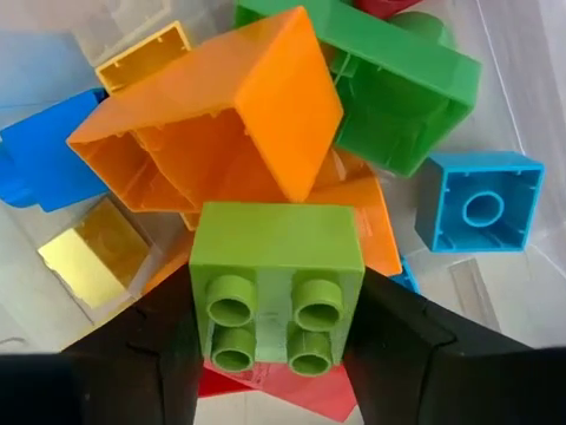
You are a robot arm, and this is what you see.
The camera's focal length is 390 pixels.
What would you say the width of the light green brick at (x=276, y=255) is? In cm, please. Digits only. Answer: 3.3
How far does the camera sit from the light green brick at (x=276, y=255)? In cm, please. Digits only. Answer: 7.6
